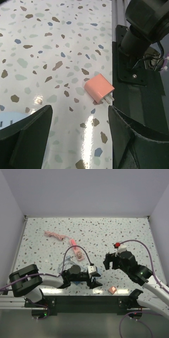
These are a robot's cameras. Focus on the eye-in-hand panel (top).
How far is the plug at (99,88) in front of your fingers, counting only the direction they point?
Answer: 8.7 cm
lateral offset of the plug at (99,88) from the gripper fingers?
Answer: right 3.1 cm
